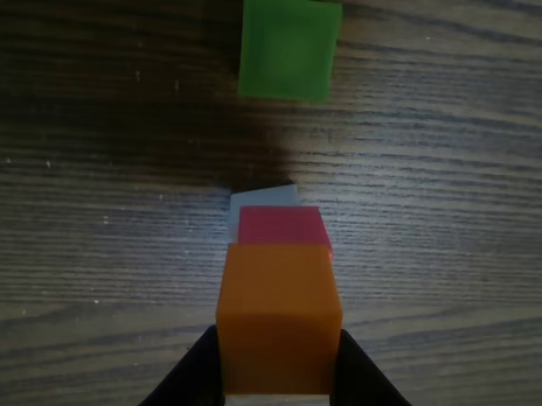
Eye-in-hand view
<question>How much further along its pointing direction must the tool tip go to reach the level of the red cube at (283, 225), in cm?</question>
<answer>3 centimetres</answer>
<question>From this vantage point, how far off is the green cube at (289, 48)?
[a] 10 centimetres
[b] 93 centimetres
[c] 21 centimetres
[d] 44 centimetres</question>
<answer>[a]</answer>
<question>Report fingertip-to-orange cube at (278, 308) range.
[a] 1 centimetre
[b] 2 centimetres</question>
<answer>[b]</answer>
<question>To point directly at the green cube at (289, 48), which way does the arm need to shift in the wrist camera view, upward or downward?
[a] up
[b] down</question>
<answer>[a]</answer>
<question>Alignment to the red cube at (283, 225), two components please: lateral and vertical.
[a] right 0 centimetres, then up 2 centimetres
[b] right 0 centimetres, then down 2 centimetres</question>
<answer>[a]</answer>
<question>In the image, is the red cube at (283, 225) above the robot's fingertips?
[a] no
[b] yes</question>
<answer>[b]</answer>
